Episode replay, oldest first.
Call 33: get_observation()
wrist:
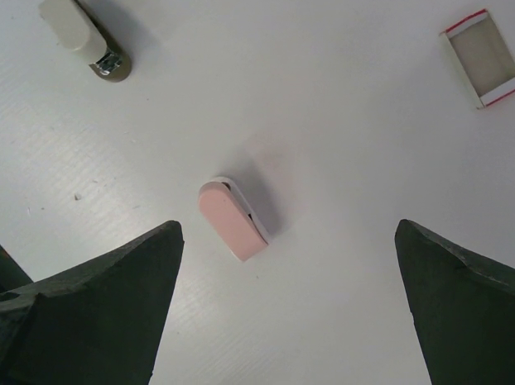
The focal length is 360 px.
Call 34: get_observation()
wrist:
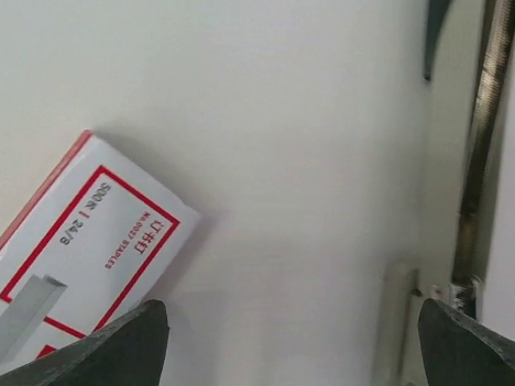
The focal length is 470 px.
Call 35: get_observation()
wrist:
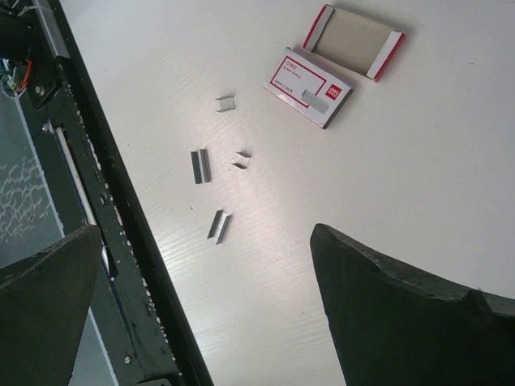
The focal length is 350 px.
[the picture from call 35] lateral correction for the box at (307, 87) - right
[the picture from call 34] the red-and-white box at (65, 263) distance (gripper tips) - 68 mm
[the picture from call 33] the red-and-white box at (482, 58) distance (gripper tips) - 232 mm
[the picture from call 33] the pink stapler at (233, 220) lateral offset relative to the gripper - 39 mm left
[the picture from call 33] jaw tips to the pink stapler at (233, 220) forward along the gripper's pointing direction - 54 mm
